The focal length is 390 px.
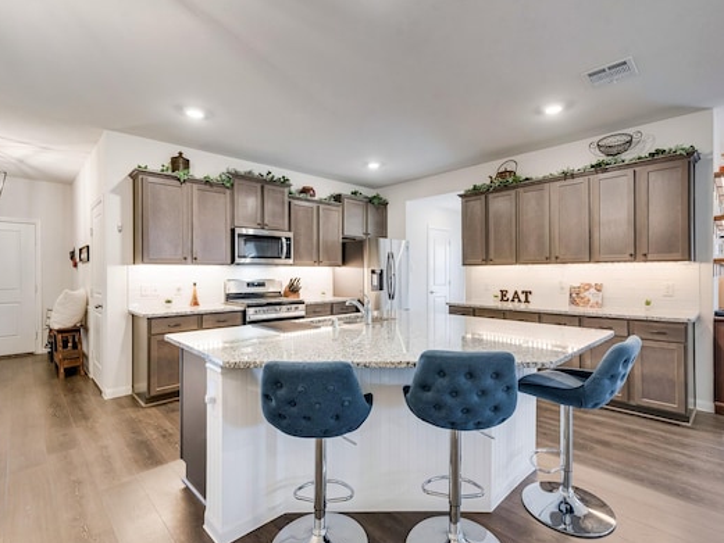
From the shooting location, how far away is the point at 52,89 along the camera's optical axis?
10.4 ft

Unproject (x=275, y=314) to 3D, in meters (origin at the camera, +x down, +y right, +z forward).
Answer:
(0.50, -1.00, 4.58)

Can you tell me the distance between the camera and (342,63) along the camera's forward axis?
268 cm

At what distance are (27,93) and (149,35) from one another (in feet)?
5.37

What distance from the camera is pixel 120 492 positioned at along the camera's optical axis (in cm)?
237

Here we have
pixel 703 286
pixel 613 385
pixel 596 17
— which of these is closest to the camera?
pixel 613 385

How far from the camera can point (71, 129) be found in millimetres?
4069

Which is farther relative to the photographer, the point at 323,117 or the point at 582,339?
the point at 323,117

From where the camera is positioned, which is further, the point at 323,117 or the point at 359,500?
the point at 323,117

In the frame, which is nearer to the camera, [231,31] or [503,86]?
[231,31]

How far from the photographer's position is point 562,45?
2369 millimetres

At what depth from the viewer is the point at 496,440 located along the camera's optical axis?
2.09 metres

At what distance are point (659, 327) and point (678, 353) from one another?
9.8 inches

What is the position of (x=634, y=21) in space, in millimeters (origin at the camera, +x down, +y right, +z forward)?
(-1424, 1555, 2122)

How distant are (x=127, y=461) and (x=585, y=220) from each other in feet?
14.7

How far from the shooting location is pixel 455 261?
23.9 ft

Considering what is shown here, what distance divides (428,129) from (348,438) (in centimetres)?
302

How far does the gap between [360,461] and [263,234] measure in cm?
338

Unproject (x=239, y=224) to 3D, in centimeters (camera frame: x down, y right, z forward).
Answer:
(-56, -145, 469)

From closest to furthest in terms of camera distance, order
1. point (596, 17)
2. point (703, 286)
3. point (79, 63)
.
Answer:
point (596, 17)
point (79, 63)
point (703, 286)

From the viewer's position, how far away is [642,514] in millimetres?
2007

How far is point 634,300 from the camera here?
12.5 ft

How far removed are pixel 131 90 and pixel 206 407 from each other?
2.60 meters
